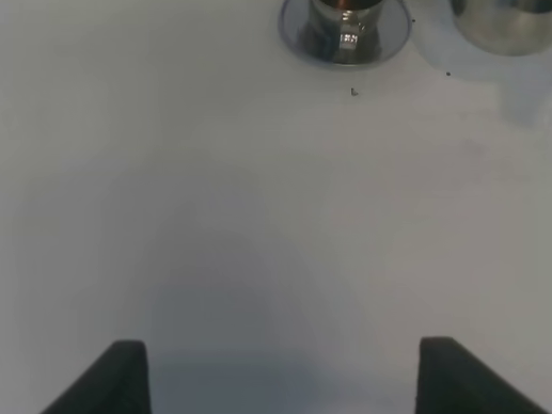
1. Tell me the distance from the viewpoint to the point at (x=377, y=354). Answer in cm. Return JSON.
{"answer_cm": 34.8}
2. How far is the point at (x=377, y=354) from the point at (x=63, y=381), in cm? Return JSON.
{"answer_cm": 16.4}
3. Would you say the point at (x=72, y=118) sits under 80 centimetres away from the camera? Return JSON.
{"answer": true}
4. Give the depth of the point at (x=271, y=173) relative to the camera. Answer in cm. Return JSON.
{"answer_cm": 40.5}
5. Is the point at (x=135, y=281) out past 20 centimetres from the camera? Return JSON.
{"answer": true}
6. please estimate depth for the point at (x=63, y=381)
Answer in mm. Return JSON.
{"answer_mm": 340}
